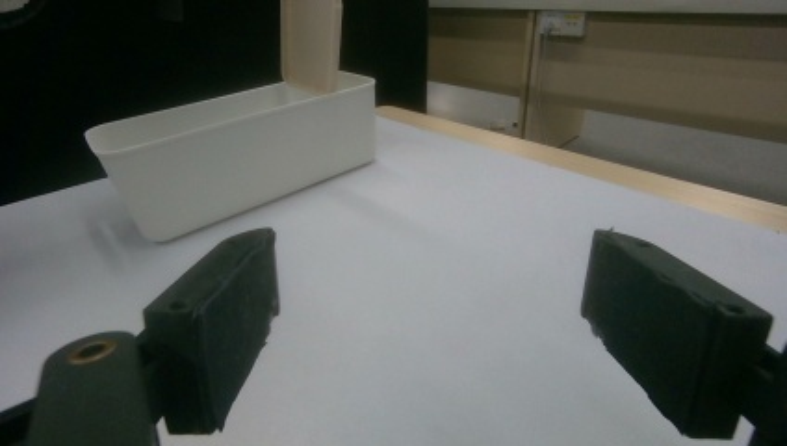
### How much length does the bin have? Use centimetres. Leave out the unit.
25.7

### What's the spatial distance between the bin at pixel (232, 155) and the case at pixel (310, 43)? Use centimetres. Leave out the unit.
14.4

### Compute the depth of the case in camera coordinates. Use centimetres. Leave out the unit.
41.5

